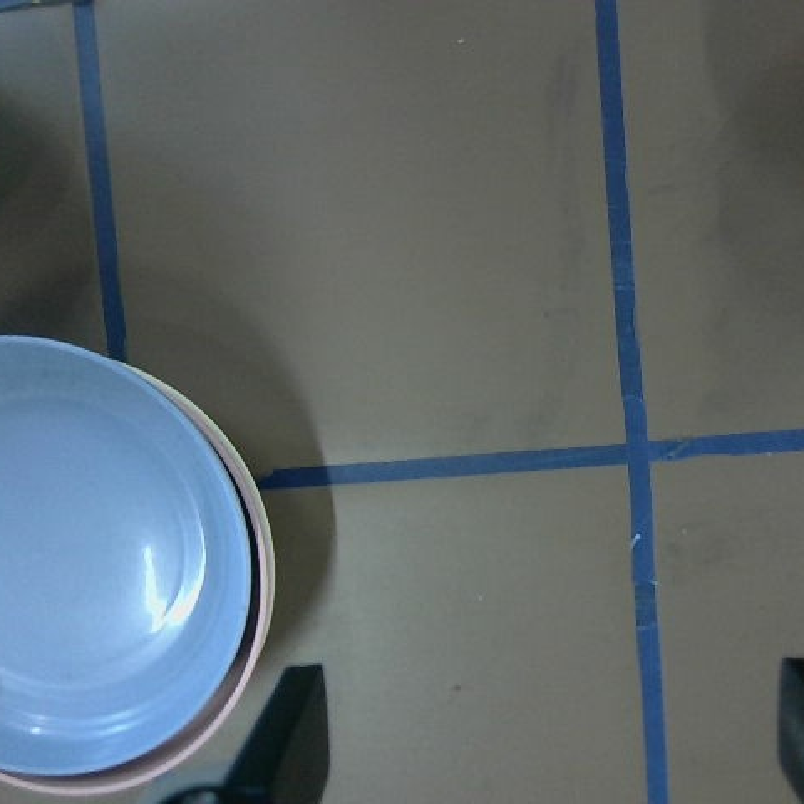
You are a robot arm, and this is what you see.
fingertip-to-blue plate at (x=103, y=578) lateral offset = left: 20.0 cm
